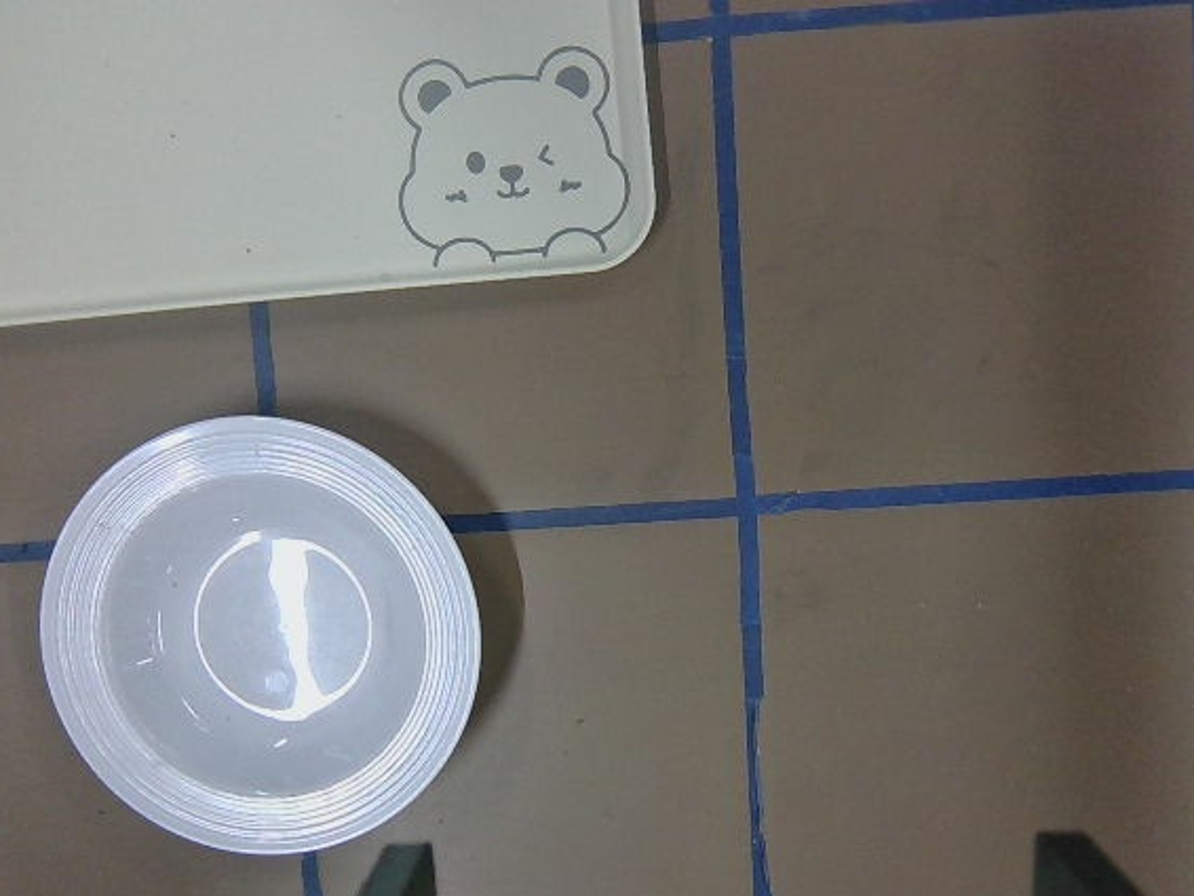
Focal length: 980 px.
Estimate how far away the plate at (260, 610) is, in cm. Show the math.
Real span ≈ 22.0 cm
Opposite edges: (43, 635), (479, 635)
Span in the image = 479 − 43 = 436 px
Depth = focal length × real span ÷ span in the image = 980 × 22.0 ÷ 436 = 49.4 cm
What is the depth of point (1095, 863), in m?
0.134
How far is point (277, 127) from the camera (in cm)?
49.1
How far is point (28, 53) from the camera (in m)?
0.490
